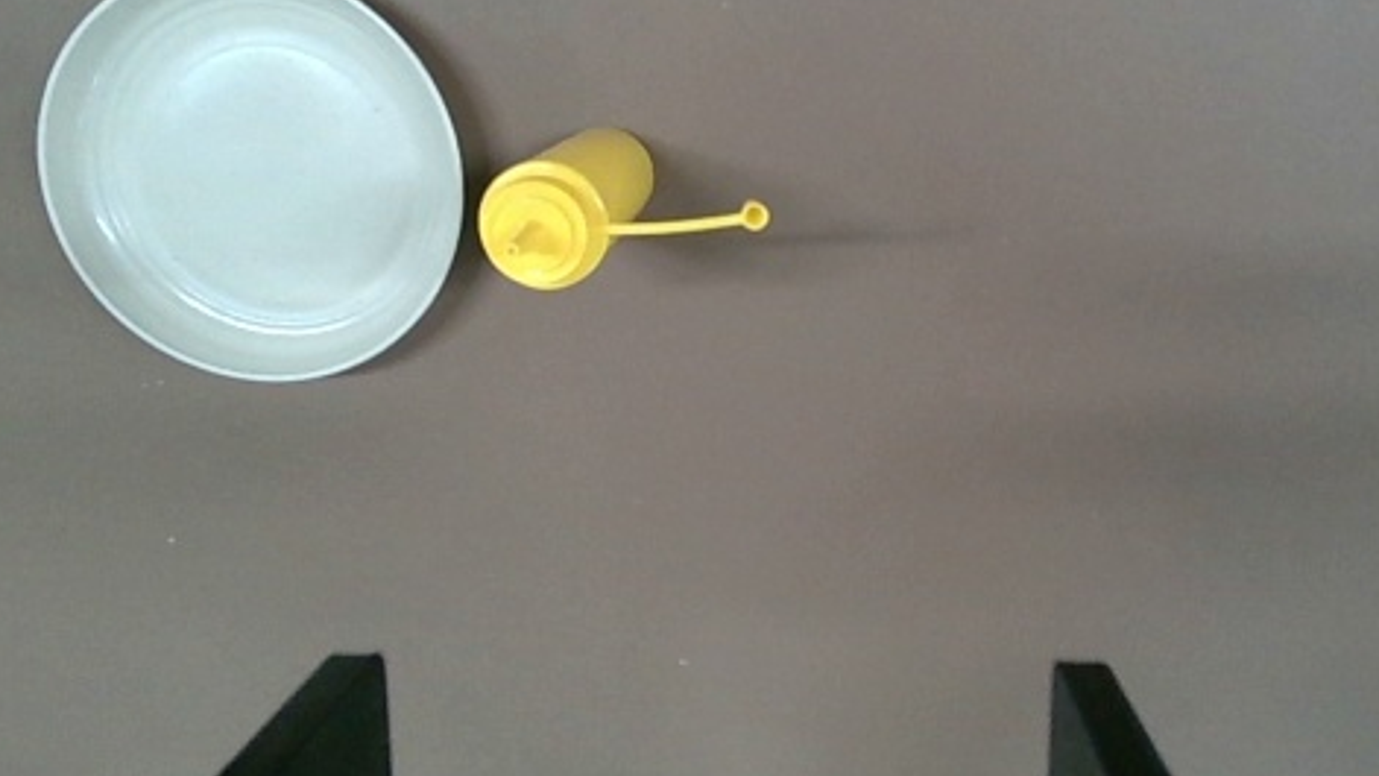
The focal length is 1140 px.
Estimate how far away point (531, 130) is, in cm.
54.2
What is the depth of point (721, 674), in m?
0.612
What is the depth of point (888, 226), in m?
0.551
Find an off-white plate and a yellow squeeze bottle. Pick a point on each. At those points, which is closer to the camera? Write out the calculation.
Off-white plate: at (247, 150), depth ≈ 53.8 cm
Yellow squeeze bottle: at (551, 212), depth ≈ 39.9 cm
Depths: 39.9 < 53.8
Closer: yellow squeeze bottle
